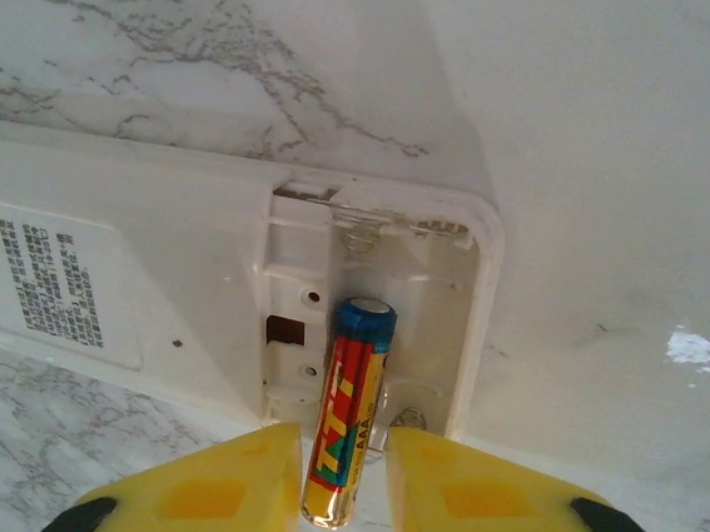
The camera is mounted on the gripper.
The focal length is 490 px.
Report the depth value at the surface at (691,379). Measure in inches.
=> 3.2 inches
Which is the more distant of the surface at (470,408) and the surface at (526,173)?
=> the surface at (470,408)
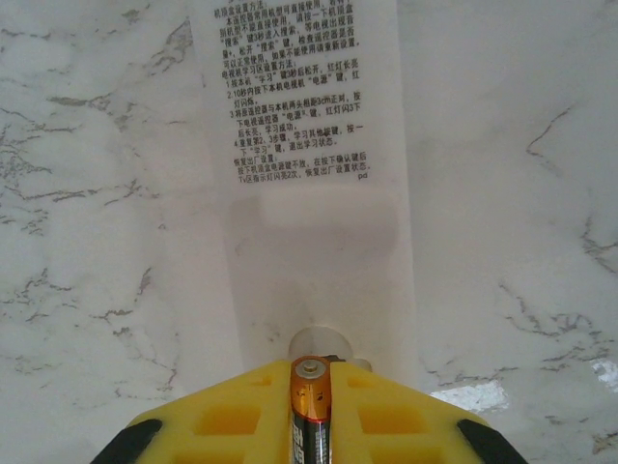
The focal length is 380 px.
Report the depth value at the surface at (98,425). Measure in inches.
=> 5.5 inches
